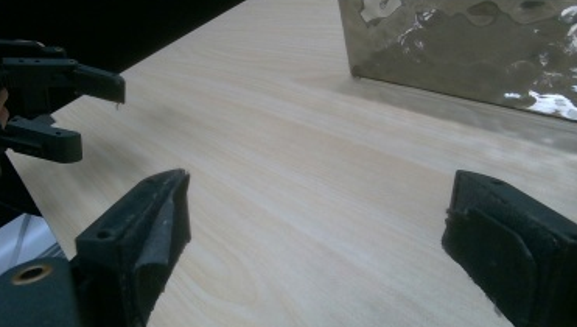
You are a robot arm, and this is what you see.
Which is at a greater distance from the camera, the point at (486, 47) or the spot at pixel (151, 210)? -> point at (486, 47)
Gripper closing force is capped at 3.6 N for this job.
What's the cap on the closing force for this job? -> 3.6 N
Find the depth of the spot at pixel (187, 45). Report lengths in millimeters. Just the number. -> 494
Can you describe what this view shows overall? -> A pale wood-grain tabletop fills most of the view, with two dark gripper fingers reaching in from the lower corners. A shiny, rippled brownish-grey object stands at the upper right, and another dark jaw-like device is at the left edge. The area beyond the table at the upper left is very dark.
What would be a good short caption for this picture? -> Open gripper over a pale wooden table
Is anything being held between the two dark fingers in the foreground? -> No, the gap is empty.
